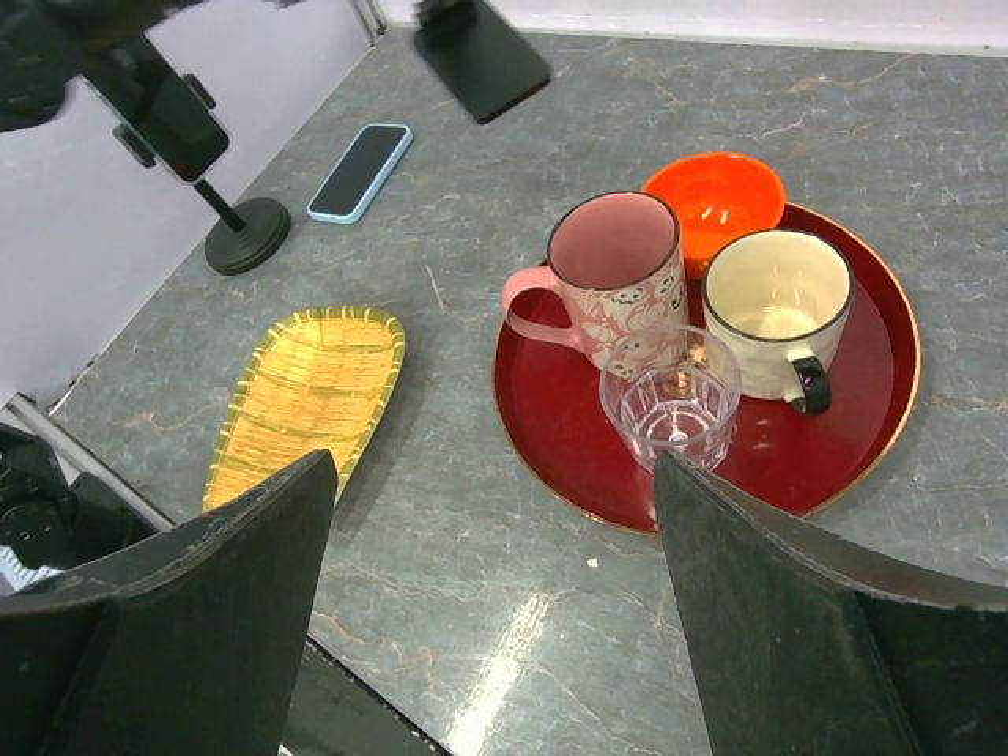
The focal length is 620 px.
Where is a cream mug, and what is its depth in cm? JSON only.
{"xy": [778, 287], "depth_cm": 42.7}
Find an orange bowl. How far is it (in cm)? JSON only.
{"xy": [726, 196], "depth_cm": 49.1}
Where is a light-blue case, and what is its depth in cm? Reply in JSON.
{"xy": [383, 174], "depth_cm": 71.4}
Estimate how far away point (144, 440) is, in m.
0.629
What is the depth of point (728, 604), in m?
0.101
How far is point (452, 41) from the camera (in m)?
0.462
